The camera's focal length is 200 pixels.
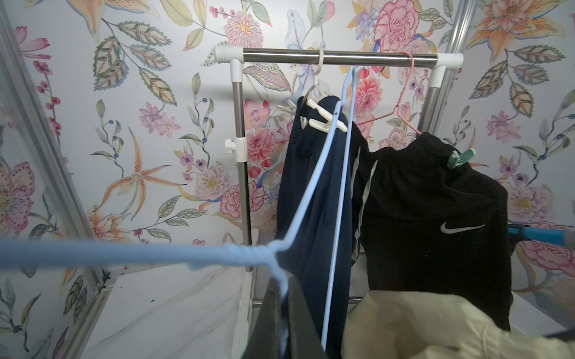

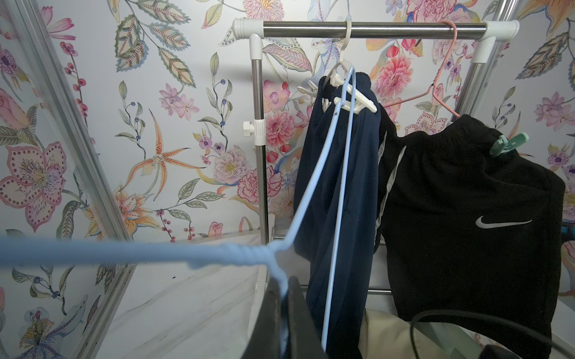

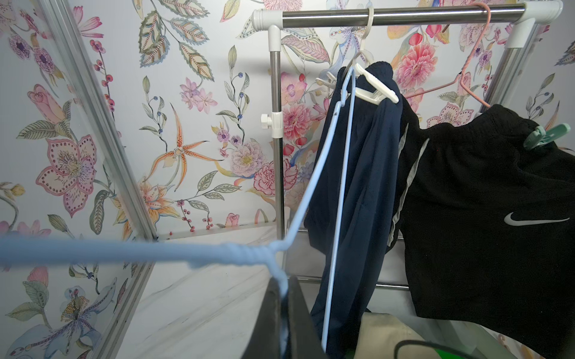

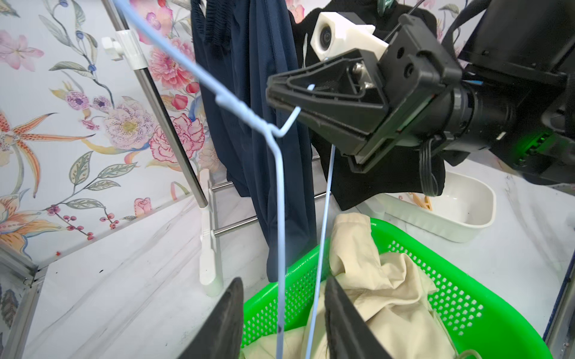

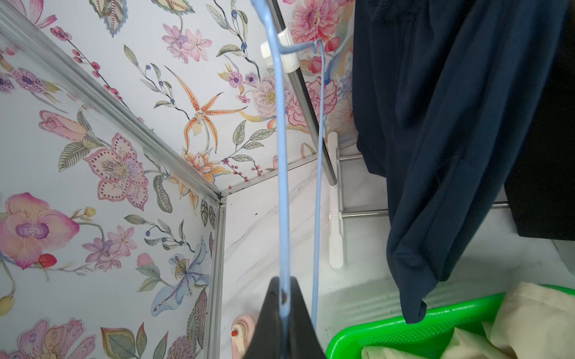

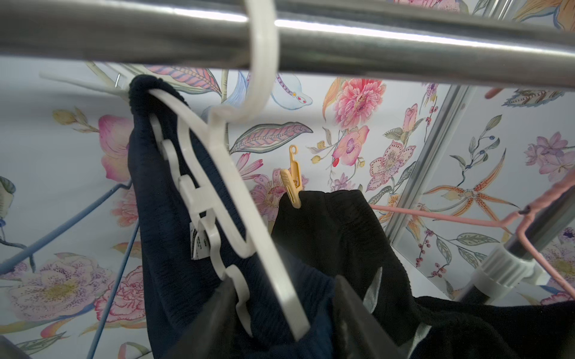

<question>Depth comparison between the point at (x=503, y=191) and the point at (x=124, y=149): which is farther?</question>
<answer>the point at (x=503, y=191)</answer>
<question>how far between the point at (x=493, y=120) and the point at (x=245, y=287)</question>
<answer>0.677 m</answer>
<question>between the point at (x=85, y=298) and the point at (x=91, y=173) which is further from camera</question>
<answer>the point at (x=85, y=298)</answer>
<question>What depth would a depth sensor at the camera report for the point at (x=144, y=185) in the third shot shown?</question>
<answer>0.619 m</answer>
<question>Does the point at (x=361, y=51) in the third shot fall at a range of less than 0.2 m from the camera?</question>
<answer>no</answer>
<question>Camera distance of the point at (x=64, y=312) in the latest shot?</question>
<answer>0.318 m</answer>
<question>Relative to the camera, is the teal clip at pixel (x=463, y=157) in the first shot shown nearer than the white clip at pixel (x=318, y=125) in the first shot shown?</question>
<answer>no</answer>
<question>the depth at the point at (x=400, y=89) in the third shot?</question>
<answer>0.643 m</answer>
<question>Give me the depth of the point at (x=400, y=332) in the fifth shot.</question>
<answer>0.311 m</answer>
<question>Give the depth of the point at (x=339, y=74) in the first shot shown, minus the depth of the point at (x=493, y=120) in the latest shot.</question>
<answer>0.164 m</answer>
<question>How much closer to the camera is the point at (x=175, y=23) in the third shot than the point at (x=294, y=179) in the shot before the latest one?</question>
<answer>0.182 m</answer>
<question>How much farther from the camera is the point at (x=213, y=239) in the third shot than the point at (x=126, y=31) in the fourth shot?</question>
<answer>0.366 m</answer>
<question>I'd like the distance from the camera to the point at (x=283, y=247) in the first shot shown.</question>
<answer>0.079 m</answer>
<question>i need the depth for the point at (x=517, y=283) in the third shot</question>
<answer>0.338 m</answer>
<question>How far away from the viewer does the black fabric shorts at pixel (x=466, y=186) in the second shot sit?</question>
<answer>0.326 m</answer>
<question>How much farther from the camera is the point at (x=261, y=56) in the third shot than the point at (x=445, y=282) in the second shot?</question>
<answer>0.120 m</answer>
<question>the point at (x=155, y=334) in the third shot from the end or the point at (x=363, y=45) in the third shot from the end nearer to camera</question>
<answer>the point at (x=363, y=45) in the third shot from the end</answer>
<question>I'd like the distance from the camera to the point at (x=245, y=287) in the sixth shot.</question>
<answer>0.093 m</answer>
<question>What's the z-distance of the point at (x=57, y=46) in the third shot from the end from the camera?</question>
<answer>0.397 m</answer>
